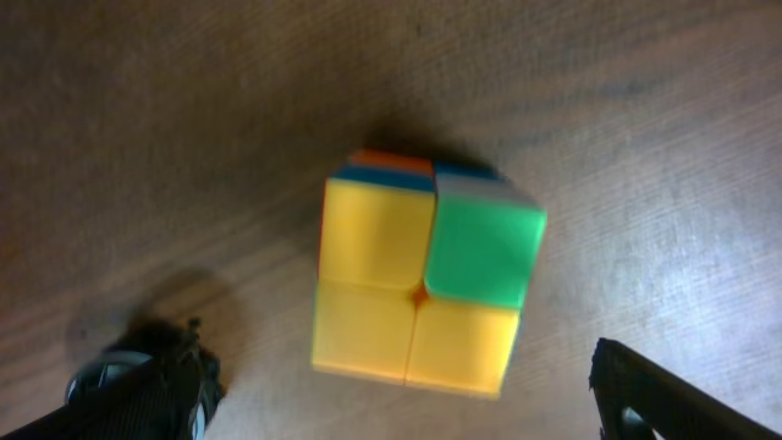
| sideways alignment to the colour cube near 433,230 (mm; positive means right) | +10 |
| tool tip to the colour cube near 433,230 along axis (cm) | 0.9 |
